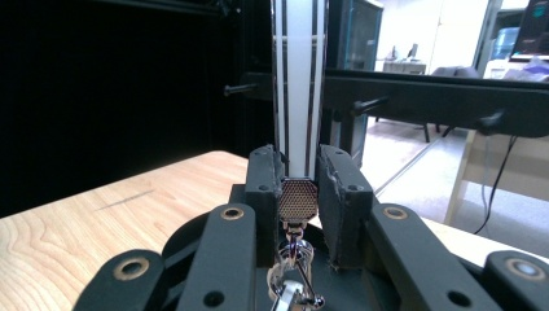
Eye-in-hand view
Query: Depth of pixel column 58, row 201 from the viewer in centimeters? Tell me briefly.
Result: Maybe 42 cm.
Query: Say how far the white strap at column 298, row 84 is from pixel column 58, row 201. [centimeters] Tell me briefly.
Result: Roughly 47 cm in a straight line.
Query: Tell me how far into the scene the white strap at column 298, row 84 sits, measured from the camera. [centimeters] Tell me briefly.
Result: I'd say 9 cm.
Query: Say the depth of pixel column 233, row 167. [centimeters] Tell me briefly.
Result: About 54 cm.
Query: quick check: pixel column 462, row 16 or pixel column 17, row 201 closer to cam? Tell me briefly.
Result: Pixel column 17, row 201, I think.
Query: Which is closer to where the photo was taken from, pixel column 69, row 152 or pixel column 301, row 113? Tell me briefly.
Result: The nearer one is pixel column 301, row 113.
Query: What distance is pixel column 23, row 30 from the camera at in centimeters? Tell me briefly.
Result: 83 cm.
